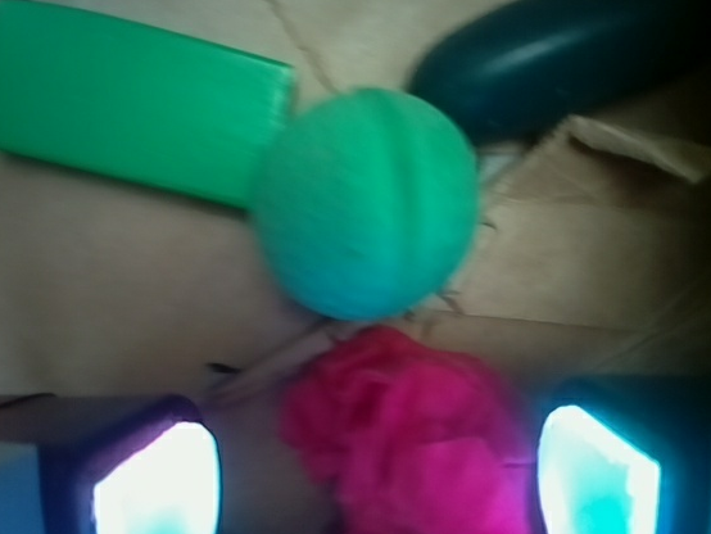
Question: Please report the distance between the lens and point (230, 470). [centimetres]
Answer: ~9.9 centimetres

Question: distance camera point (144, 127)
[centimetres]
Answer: ~7.7 centimetres

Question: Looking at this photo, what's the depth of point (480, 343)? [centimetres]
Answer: ~9.9 centimetres

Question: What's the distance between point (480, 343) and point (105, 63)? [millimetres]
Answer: ~97 millimetres

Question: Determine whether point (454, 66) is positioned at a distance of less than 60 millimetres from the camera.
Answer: no

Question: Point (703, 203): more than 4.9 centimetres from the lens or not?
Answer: yes

